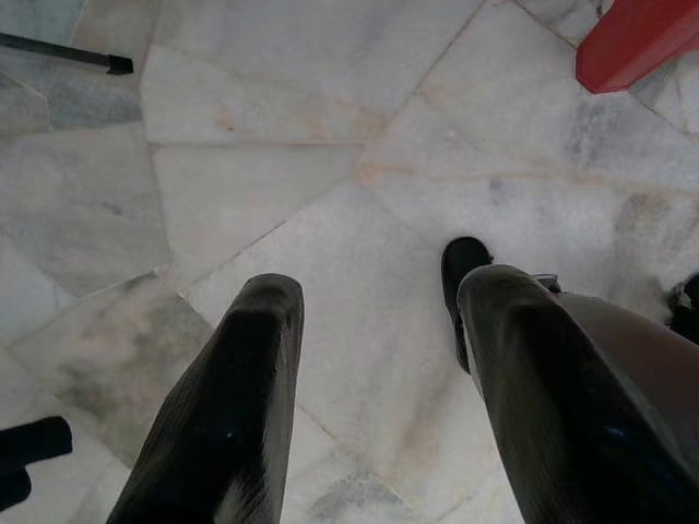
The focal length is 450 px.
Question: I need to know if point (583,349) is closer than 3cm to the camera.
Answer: No

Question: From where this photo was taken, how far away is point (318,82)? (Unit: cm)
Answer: Around 64.4cm

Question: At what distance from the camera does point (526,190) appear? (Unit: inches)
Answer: Around 24.1in

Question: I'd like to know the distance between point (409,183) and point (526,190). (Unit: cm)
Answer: Around 16.3cm

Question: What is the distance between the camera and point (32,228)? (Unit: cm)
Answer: Around 74.8cm

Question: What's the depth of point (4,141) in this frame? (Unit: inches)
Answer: Around 29.3in

